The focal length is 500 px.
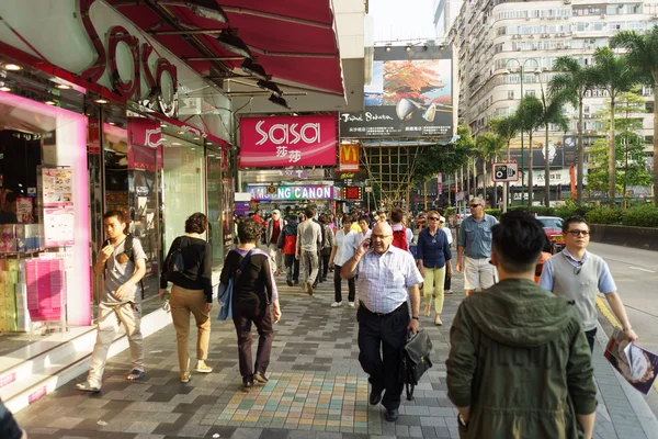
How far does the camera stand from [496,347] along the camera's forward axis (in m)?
1.99

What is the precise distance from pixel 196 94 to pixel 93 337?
186 inches

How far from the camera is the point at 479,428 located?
2012 mm

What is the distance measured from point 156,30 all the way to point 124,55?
1.22 metres

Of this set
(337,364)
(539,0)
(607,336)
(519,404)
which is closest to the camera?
(519,404)

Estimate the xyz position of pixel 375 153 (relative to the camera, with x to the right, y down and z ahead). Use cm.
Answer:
(299, -426, 3231)

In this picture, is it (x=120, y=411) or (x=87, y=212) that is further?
(x=87, y=212)

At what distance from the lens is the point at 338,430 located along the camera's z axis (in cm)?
385

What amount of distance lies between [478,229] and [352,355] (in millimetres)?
2484

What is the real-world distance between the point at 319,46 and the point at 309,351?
3.86m

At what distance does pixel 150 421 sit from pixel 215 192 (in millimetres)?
6653

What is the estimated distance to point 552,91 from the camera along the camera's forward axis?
3603 cm

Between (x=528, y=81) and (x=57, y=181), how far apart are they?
7305 centimetres

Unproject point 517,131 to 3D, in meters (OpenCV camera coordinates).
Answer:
(17.31, -8.12, 46.28)

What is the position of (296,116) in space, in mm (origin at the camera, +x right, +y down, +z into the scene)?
(-634, -2009, 9852)

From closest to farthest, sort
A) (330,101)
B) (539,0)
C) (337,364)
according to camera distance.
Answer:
(337,364)
(330,101)
(539,0)

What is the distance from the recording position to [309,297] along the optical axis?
996cm

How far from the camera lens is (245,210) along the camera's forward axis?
20.0 metres

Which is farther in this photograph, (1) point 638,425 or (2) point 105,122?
(2) point 105,122

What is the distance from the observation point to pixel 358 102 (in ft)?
39.6

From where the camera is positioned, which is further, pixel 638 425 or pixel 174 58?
pixel 174 58

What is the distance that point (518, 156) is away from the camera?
7325 cm

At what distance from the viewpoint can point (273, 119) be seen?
9906mm
